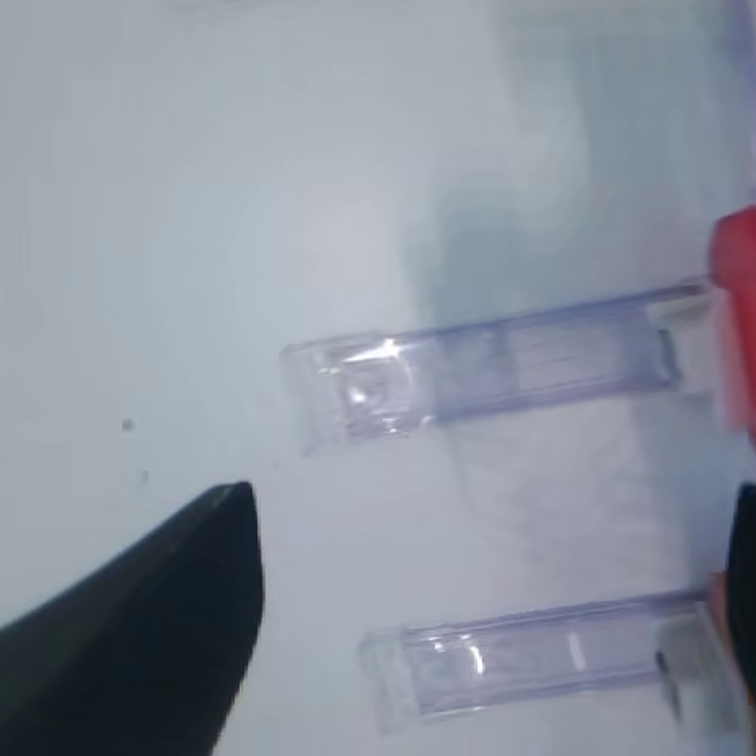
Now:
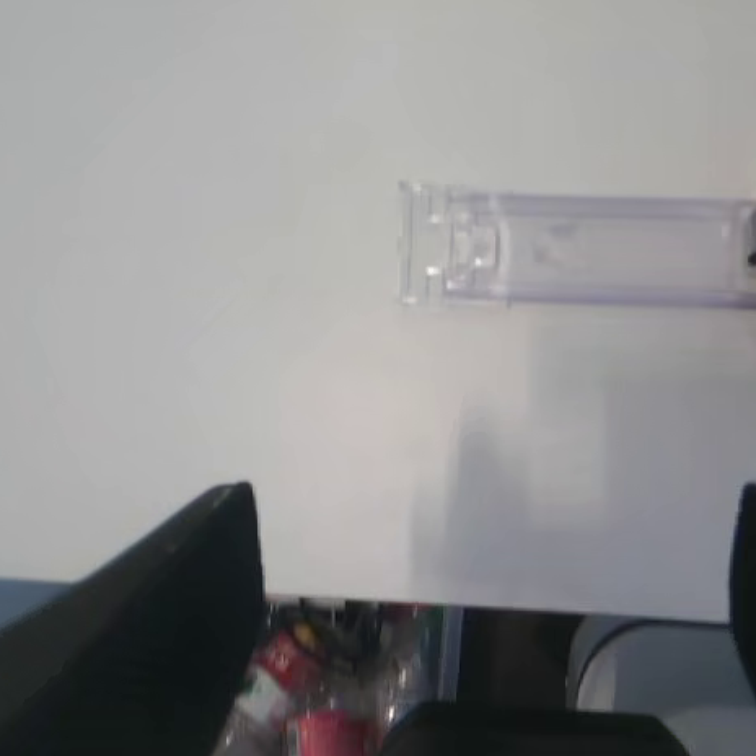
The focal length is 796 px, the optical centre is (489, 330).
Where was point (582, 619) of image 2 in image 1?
out of view
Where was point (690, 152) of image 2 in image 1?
[588, 571]
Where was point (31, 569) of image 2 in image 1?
out of view
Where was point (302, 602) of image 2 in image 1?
out of view
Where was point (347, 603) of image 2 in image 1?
out of view
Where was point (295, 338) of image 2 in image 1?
out of view
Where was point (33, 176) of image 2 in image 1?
hidden
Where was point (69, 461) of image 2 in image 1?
out of view
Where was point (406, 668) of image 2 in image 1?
out of view
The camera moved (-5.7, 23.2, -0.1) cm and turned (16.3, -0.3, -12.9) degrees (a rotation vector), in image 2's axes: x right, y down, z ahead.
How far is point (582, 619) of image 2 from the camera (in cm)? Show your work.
Same point in image 1: out of view, so can't triangulate
Depth by eye: about 24.6 cm
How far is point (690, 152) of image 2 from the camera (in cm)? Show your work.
Same point in image 1: (588, 571)
Lens distortion: small
Without the rotation = (588, 571) rotated by (-16.3, 0.3, 12.9) degrees = (514, 868)
Shift in y = 868 - 152 = 716 px
Pixels from centre = 868 - 330 = 538 px
Depth = (focal length * move down - pixels from centre * move ahead) / shift = (796 * 23.2 - 538 * (-0.1)) / 716 = (18467.2 - (-53.8)) / 716 = 18521 / 716 = 25.9 cm
